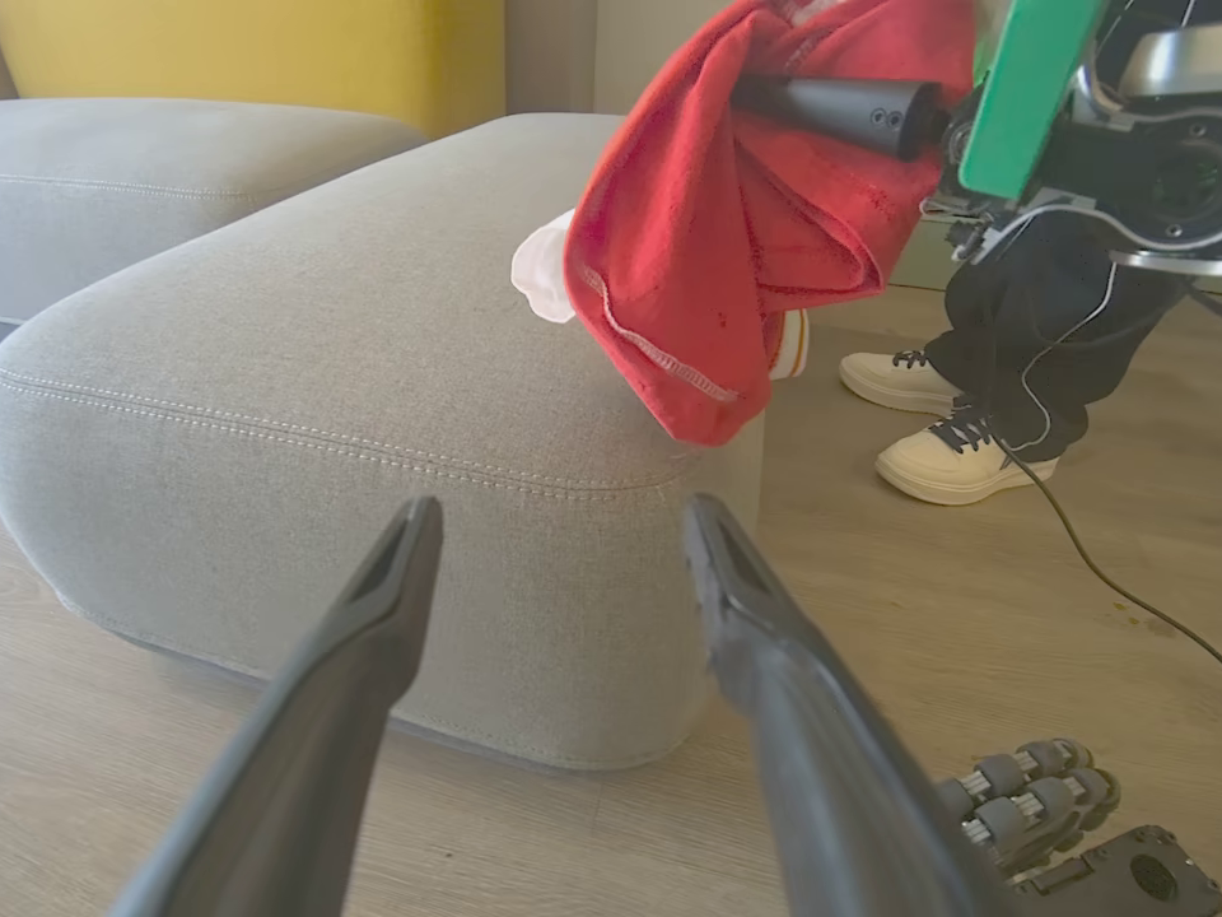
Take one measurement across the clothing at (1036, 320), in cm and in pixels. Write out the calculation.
Physical size ≈ 23.3 cm
Opposite edges: (963, 268), (1119, 381)
Size in pixels = √((1119 − 963)² + (381 − 268)²) = 193 px
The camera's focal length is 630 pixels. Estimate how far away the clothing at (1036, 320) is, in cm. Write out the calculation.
Distance = focal length × physical size ÷ size in pixels = 630 × 23.3 ÷ 193 = 76.1 cm
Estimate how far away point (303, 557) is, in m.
0.382
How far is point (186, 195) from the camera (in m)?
0.758
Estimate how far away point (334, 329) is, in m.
0.413
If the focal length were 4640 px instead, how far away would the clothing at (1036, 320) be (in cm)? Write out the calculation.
Distance = focal length × physical size ÷ size in pixels = 4640 × 23.3 ÷ 193 = 560.2 cm
